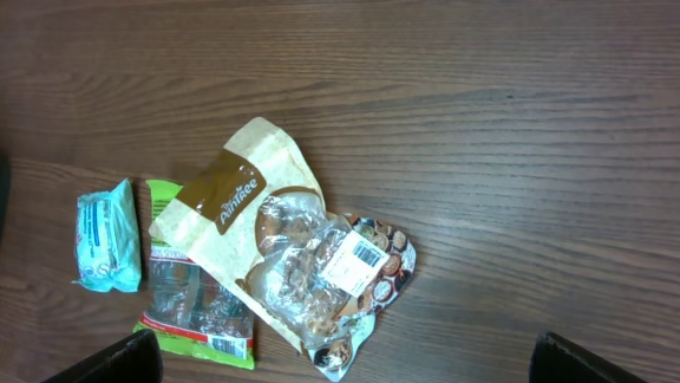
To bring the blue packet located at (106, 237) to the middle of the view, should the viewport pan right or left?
Left

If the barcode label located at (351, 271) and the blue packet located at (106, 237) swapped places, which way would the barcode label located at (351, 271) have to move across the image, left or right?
Left

